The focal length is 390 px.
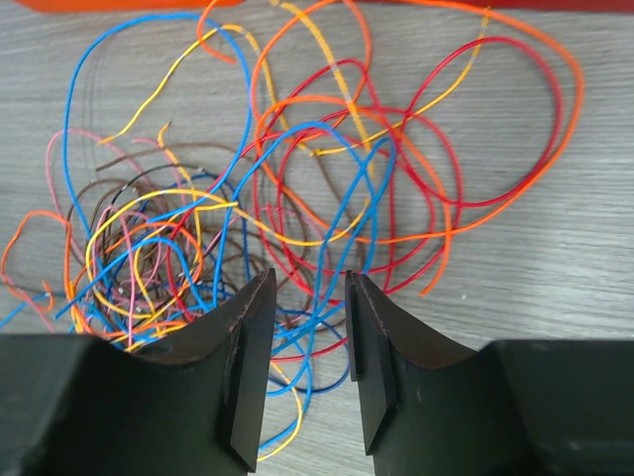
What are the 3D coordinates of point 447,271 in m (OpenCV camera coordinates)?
(0.062, 0.016, 0.187)

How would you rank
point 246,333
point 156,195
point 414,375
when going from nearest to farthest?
1. point 414,375
2. point 246,333
3. point 156,195

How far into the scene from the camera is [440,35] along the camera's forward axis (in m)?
0.178

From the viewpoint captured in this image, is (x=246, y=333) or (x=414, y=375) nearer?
(x=414, y=375)

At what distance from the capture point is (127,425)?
0.138 ft

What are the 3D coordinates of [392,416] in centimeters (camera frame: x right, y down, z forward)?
(1.3, 3.1, 6.7)

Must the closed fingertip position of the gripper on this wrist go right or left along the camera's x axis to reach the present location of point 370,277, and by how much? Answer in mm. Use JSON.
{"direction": "right", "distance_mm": 30}

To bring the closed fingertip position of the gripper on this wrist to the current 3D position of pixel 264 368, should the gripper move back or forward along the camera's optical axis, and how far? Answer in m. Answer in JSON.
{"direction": "back", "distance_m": 0.034}

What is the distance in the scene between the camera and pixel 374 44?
7.39 inches

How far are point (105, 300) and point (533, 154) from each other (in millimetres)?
251

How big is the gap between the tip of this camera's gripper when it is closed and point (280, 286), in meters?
0.058

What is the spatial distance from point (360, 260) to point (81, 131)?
0.665 feet

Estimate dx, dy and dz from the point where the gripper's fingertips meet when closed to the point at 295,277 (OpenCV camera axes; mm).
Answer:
(-9, 3, 59)

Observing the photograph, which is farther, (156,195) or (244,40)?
(156,195)

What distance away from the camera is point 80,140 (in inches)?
10.01

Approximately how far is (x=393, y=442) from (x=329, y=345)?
139 millimetres

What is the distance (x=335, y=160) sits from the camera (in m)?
0.199

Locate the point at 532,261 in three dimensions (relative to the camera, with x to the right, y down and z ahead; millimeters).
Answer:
(97, 11, 174)

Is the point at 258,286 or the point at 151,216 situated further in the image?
the point at 151,216

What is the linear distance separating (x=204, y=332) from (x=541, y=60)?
6.82 inches

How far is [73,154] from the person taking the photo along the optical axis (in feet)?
0.844

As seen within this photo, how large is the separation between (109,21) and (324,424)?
27.4cm

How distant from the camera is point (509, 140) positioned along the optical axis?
173 mm

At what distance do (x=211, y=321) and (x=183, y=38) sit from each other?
194mm

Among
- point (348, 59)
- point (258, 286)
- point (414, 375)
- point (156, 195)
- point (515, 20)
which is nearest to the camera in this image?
point (414, 375)

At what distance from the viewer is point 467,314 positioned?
7.31 inches

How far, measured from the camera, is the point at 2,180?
0.925 feet
